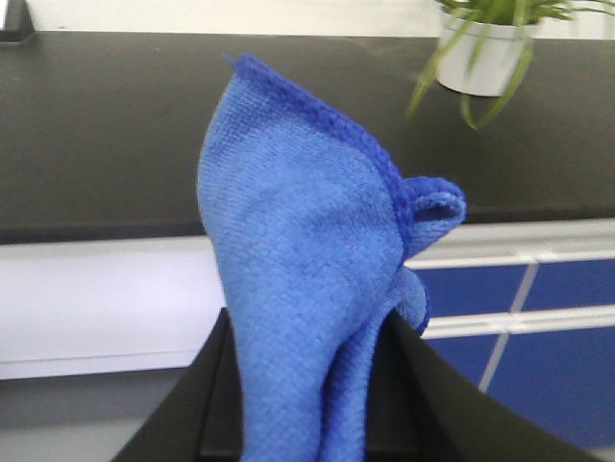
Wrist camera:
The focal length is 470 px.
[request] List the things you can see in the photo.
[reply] Blue cloth, black gripper fingers, dark countertop, potted green plant, white and blue drawer fronts
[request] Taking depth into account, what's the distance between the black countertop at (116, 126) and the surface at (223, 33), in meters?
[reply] about 0.538 meters
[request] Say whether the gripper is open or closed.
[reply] Closed on a blue cloth
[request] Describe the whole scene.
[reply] A gripper with black fingers holds up a bunched blue cloth in front of a dark countertop. A green plant in a white pot sits on the counter at the upper right. Below the counter are white and blue panels that look like drawer fronts.
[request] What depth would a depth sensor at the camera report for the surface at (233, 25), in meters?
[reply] about 1.140 meters
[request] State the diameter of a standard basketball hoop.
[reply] 18 inches (about 46 cm)
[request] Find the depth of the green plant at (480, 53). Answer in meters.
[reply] about 0.855 meters
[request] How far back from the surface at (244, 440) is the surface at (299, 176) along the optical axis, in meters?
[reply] about 0.032 meters
